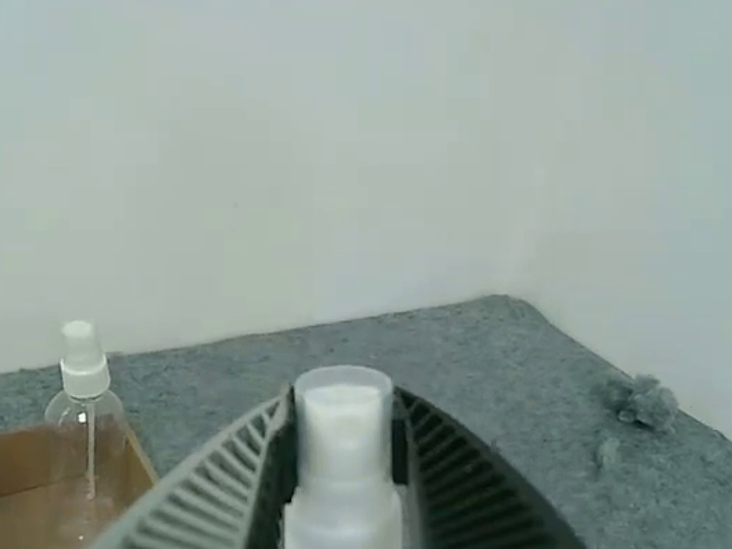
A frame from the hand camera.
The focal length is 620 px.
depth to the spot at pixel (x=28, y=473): 17.1 inches
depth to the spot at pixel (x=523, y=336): 29.9 inches
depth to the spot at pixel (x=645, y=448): 23.5 inches
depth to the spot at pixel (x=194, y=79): 20.4 inches
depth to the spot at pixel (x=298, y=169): 23.7 inches
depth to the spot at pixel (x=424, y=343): 27.5 inches
